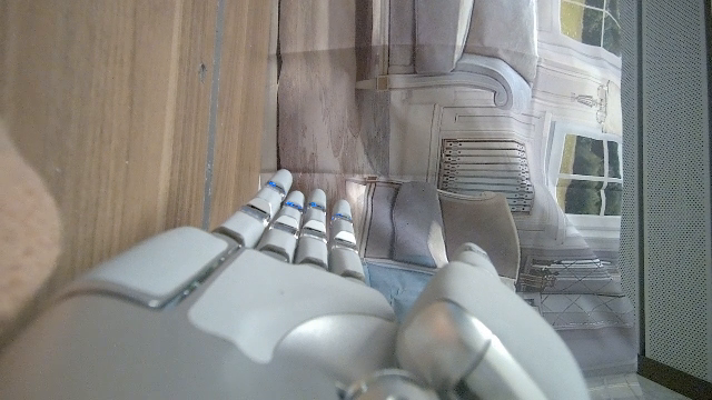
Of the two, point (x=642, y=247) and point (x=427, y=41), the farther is point (x=642, y=247).
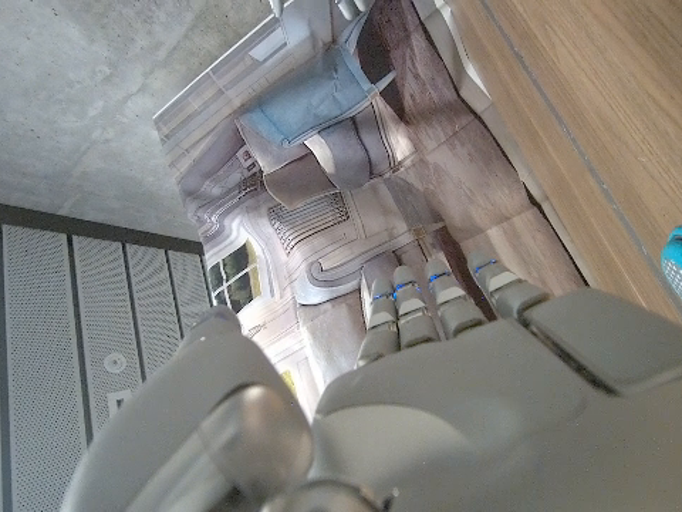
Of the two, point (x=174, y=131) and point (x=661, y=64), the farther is point (x=174, y=131).
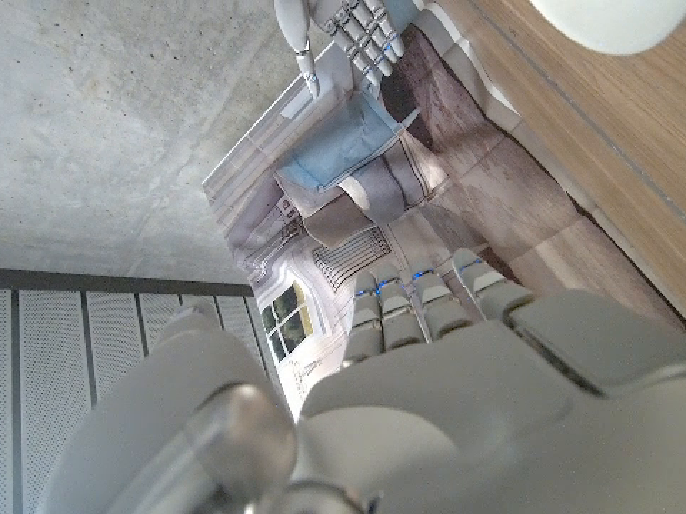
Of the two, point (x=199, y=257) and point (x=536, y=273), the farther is point (x=199, y=257).
